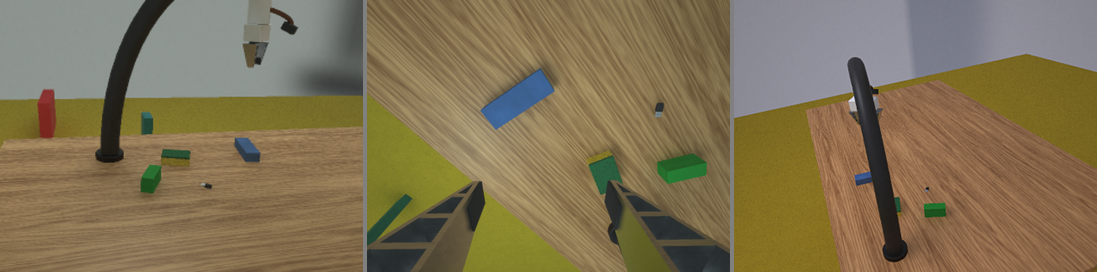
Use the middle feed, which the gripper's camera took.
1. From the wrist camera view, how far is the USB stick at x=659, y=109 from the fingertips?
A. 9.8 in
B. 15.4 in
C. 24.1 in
B. 15.4 in
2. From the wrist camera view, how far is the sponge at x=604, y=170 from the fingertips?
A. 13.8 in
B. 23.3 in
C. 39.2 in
A. 13.8 in
